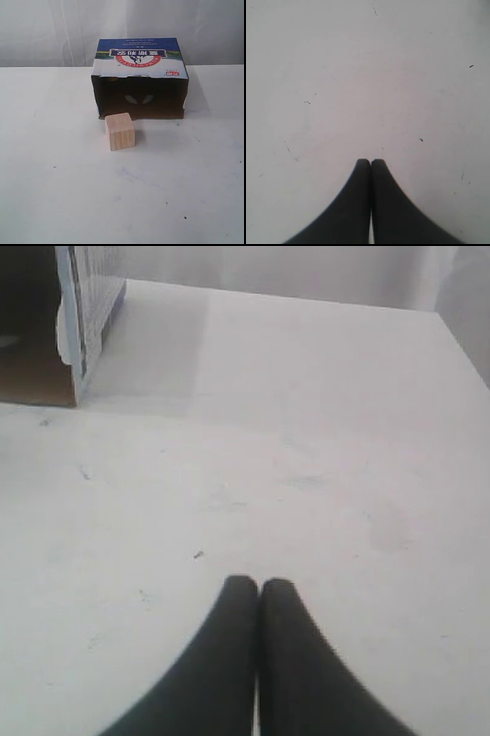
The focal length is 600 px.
- Say whether I should move up or down, in my camera's view, to point at the box located at <92, 271>.
- up
- How far ahead along the tool axis is the box located at <92, 271> from the TCP?
- roughly 396 millimeters
- Looking at the image, does the box located at <92, 271> sit to the right of the end effector? Reply YES or NO.
- NO
